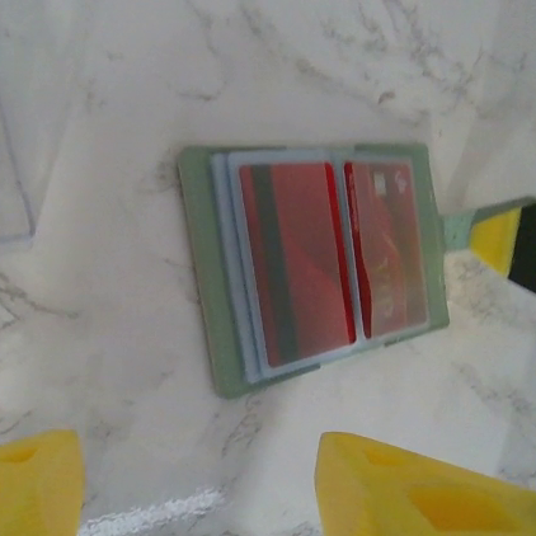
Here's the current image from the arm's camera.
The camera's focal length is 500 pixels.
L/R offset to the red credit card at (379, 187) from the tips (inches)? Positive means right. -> 3.5
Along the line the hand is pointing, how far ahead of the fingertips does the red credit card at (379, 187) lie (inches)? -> 7.1
